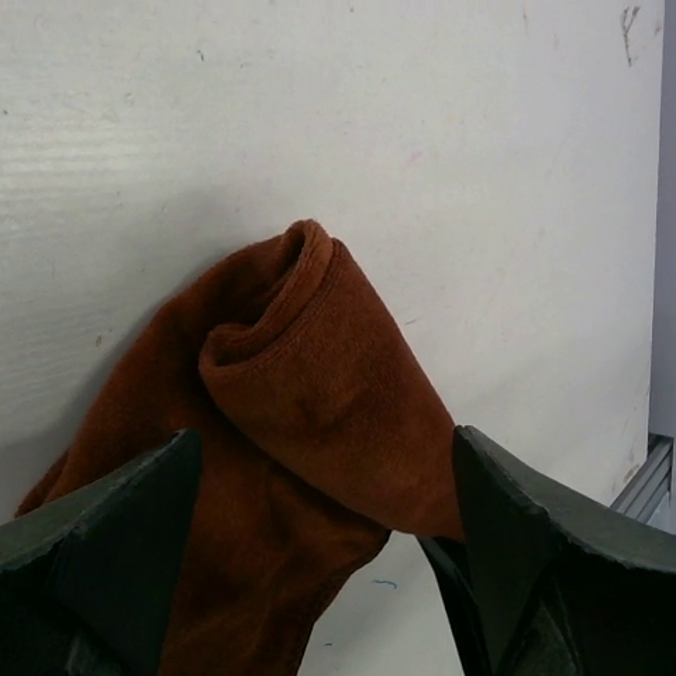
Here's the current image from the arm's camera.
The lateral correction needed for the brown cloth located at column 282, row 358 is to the left.
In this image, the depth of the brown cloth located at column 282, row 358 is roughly 17.2 cm.
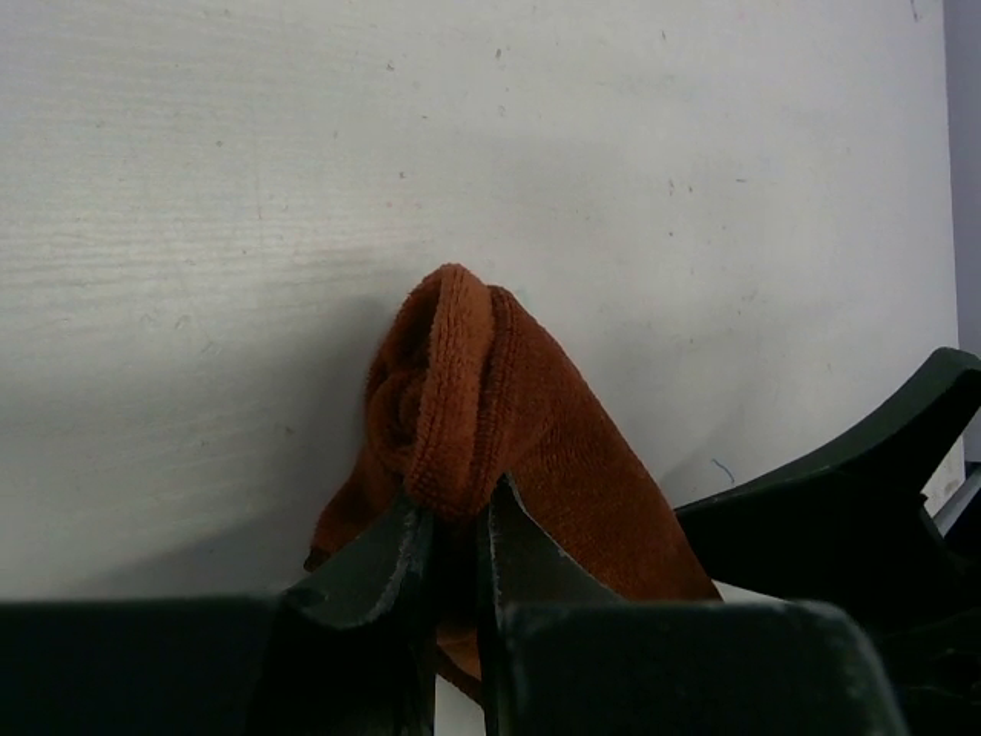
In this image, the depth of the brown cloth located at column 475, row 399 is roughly 12.3 cm.
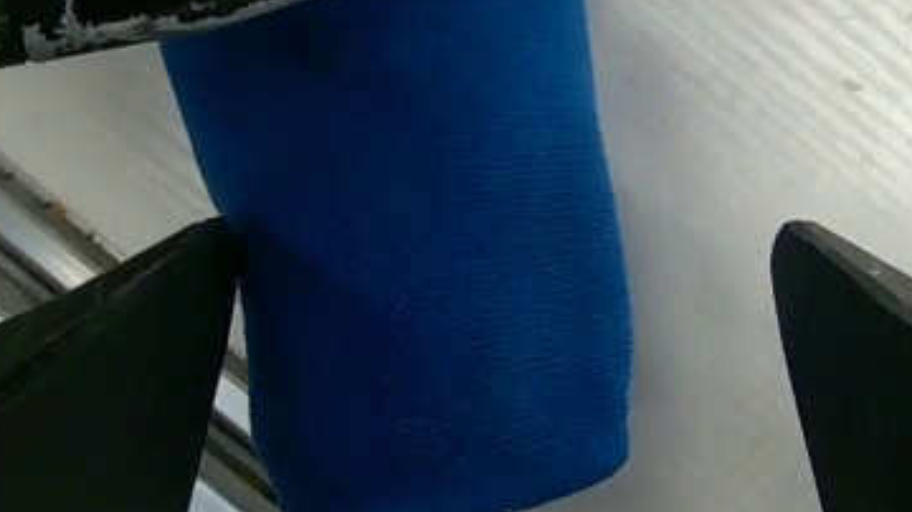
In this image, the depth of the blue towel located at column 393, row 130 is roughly 14.4 cm.
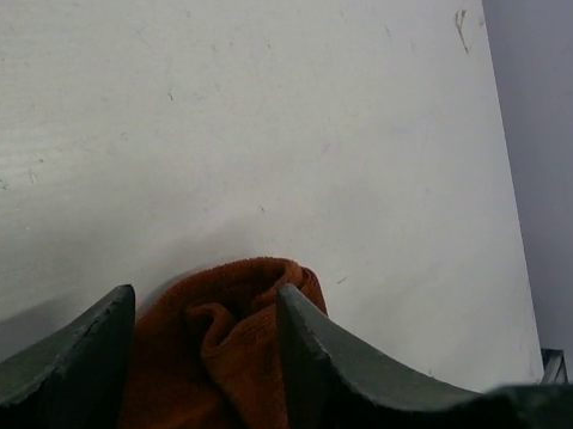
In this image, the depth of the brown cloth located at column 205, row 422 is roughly 18.7 cm.
